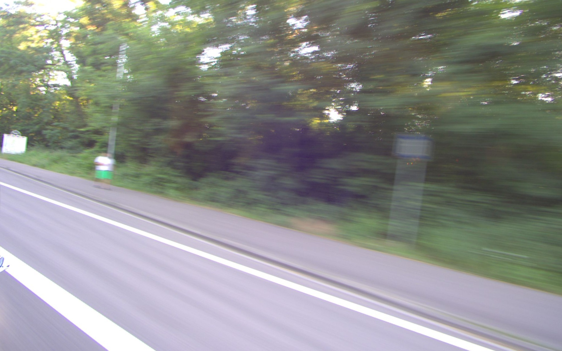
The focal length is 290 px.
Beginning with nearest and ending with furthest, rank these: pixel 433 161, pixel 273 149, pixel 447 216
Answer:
pixel 447 216
pixel 433 161
pixel 273 149

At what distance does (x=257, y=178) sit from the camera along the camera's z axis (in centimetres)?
1067

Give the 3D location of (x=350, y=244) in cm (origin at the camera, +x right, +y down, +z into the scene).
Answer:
(189, 163, 797)

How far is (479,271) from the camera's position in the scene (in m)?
6.42

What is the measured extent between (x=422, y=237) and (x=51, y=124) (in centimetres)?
4504

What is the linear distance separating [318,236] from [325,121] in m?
3.35

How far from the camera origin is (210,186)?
43.7ft

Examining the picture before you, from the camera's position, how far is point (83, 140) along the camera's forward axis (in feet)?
104

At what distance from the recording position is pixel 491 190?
789 centimetres

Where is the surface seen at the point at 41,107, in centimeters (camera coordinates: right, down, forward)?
(-2976, -904, 3571)

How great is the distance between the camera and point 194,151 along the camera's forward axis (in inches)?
627

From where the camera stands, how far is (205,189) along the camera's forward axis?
1343 cm

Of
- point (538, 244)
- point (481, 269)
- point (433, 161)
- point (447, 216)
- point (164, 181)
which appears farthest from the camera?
point (164, 181)

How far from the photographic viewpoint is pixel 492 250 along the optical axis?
6831mm

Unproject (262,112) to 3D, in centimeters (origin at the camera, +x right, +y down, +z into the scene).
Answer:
(-68, -235, 992)

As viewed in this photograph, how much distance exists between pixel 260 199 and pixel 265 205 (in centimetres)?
32

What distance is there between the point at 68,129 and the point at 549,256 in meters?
39.7

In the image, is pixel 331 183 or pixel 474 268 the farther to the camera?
pixel 331 183

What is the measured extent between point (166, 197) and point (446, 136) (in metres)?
11.4

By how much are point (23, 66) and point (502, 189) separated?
38.8m

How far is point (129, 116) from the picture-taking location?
640 inches

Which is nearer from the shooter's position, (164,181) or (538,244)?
(538,244)

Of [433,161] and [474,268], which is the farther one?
[433,161]
